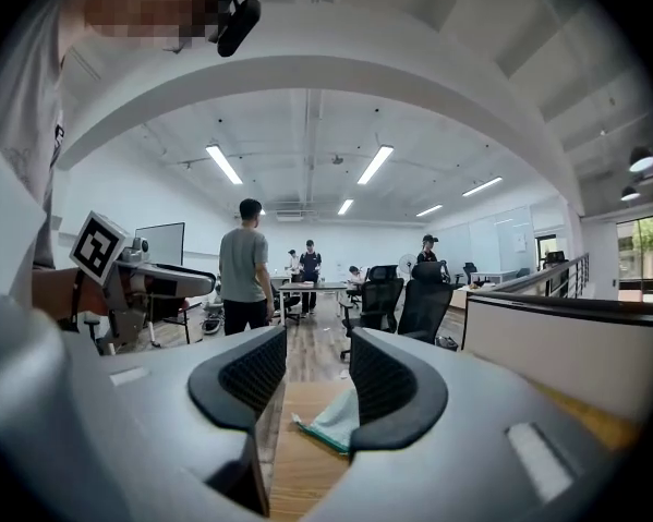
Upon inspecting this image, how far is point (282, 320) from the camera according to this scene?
2879 millimetres

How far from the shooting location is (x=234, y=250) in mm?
1227

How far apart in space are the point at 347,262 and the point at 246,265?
511.0 cm

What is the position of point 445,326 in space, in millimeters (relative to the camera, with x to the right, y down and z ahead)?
(2211, 1235, 2634)

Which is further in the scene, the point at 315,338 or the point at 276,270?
the point at 276,270

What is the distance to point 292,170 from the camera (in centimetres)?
370.8

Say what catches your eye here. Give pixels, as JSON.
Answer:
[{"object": "pouch", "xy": [334, 422]}]

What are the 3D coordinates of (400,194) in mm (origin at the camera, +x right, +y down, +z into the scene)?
(2689, -2356, 5403)

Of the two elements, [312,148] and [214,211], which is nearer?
[312,148]

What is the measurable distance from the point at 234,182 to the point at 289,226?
314.5cm

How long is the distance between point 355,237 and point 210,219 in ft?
16.588

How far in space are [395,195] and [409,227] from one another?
1.564 m

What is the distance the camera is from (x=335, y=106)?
2.042 metres

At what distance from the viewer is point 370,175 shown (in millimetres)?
2944

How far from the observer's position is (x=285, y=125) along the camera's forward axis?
2.255 m

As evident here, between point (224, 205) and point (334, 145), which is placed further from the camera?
point (224, 205)

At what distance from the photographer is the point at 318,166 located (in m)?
3.731

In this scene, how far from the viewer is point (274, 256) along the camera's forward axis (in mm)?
5916
